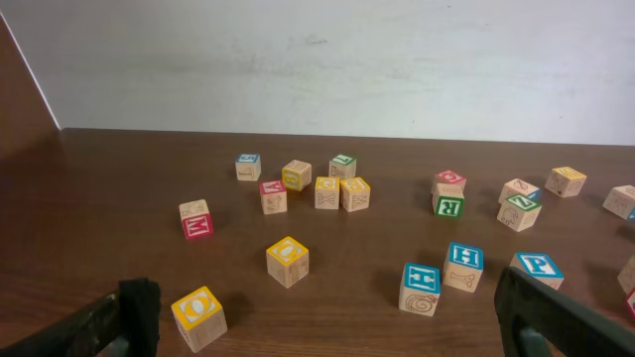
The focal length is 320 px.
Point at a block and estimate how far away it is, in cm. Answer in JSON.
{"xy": [196, 310], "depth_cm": 24.9}
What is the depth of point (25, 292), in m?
0.300
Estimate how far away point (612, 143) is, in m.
0.601
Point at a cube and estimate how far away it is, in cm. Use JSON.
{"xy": [420, 289], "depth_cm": 26.9}
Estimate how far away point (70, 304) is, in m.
0.288
